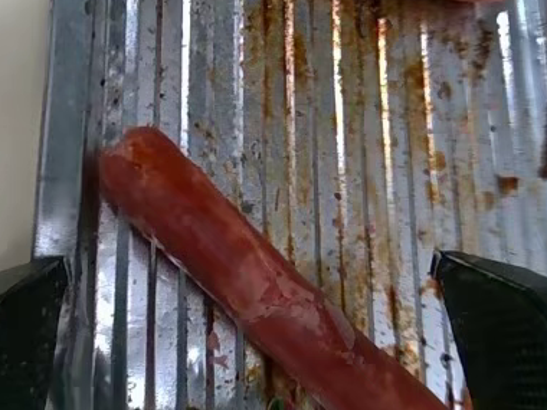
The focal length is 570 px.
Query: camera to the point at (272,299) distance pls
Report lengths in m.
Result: 0.117 m
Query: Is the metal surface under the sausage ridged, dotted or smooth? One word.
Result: Ridged
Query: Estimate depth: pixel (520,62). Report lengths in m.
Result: 0.169 m
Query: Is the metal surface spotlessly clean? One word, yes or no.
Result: No
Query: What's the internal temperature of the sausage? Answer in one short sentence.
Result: I can't tell its internal temperature from a photo.
